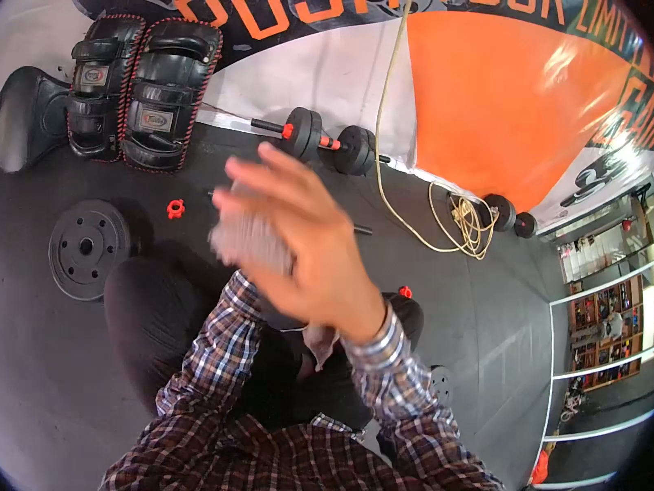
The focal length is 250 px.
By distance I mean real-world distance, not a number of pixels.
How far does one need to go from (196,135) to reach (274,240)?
67.5 centimetres

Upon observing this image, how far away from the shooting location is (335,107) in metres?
0.709

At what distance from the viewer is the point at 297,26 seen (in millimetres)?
427

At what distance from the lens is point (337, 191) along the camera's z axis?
912 mm

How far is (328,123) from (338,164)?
14.8 cm

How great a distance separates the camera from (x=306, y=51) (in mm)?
502

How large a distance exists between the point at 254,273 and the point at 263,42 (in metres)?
0.615

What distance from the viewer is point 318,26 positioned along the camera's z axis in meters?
0.426

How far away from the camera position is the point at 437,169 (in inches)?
46.26

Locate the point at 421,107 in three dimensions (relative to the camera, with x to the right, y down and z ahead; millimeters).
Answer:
(332, -467, 725)

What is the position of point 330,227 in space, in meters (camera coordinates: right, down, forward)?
(0.003, -0.012, 0.174)

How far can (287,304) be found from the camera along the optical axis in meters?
0.178

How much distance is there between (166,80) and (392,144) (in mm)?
844

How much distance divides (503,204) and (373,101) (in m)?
1.195

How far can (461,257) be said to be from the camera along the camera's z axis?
113.4cm

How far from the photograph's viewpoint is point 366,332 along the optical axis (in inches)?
8.07

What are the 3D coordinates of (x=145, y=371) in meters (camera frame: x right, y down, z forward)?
(-0.271, 0.197, 0.272)
